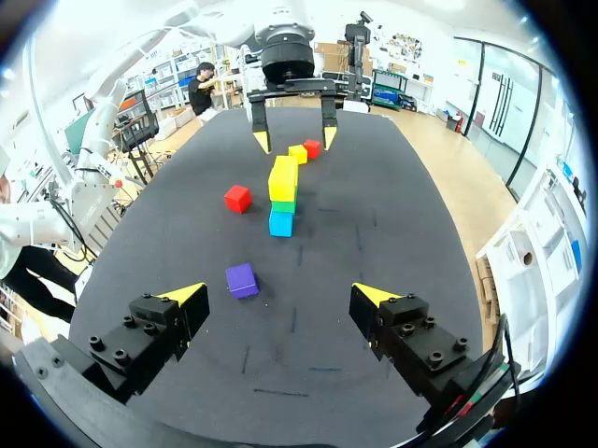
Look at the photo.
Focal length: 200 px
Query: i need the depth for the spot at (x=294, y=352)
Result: Approx. 17.8 centimetres
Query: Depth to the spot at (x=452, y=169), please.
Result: Approx. 169.9 centimetres
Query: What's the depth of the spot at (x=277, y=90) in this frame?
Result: Approx. 24.8 centimetres
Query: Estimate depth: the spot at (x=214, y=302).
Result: Approx. 21.9 centimetres
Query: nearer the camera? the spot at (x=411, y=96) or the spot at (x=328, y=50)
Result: The spot at (x=328, y=50)
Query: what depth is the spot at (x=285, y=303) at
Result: Approx. 21.7 centimetres
